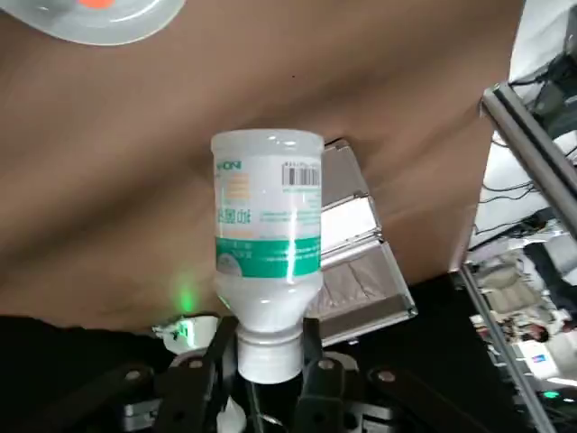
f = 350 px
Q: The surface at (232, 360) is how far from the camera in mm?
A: 132 mm
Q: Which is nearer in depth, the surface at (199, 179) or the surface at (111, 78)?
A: the surface at (111, 78)
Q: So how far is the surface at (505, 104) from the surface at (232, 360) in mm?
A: 605 mm
